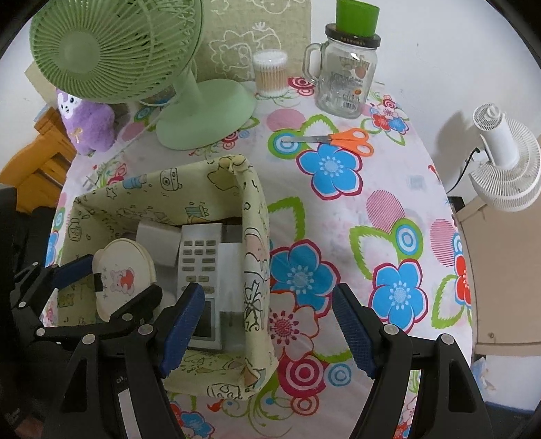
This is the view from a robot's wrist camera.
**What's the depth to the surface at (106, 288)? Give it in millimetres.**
approx. 140 millimetres

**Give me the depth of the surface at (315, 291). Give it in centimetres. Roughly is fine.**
approx. 20 centimetres

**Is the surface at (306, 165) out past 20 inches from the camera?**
no

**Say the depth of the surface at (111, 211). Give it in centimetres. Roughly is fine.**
approx. 17 centimetres

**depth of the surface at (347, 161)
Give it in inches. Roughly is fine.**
approx. 10 inches

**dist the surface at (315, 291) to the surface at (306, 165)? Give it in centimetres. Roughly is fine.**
approx. 15 centimetres

